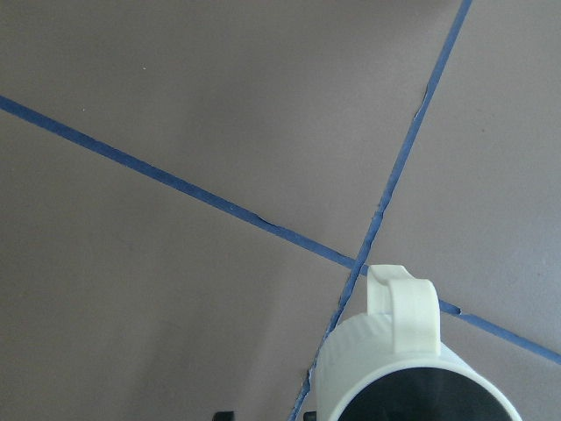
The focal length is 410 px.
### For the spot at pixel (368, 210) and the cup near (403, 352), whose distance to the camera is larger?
spot at pixel (368, 210)

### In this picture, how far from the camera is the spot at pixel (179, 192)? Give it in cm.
35.9

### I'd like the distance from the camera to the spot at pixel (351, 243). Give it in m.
0.395

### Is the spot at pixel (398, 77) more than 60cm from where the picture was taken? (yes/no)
no

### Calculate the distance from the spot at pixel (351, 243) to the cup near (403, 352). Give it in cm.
22.0

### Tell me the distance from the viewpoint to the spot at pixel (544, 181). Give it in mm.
446

